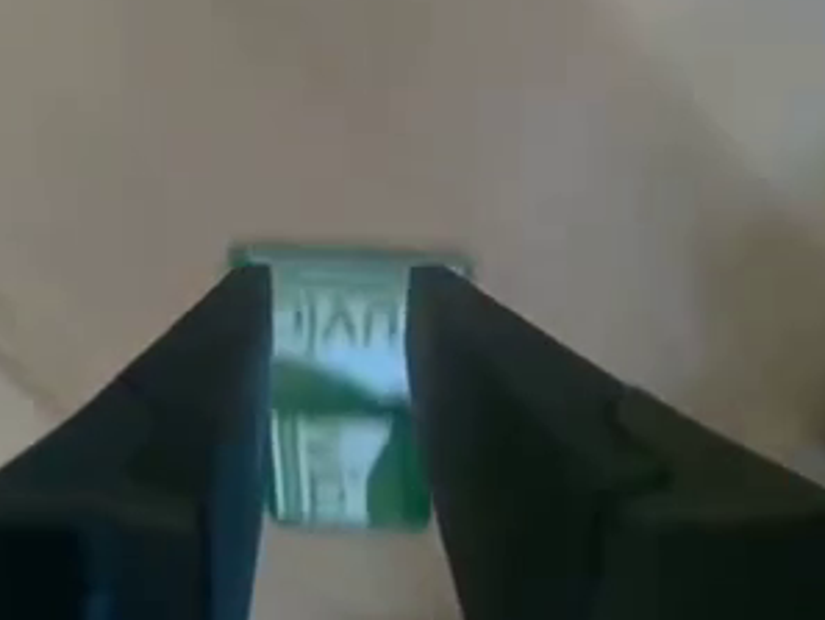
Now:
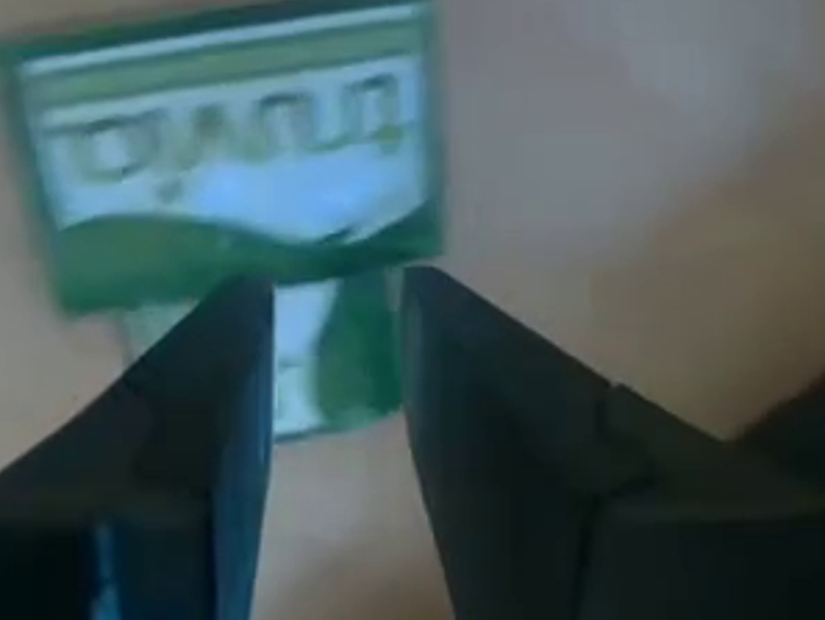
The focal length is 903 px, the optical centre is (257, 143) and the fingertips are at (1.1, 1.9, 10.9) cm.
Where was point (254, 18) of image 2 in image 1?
[375, 256]
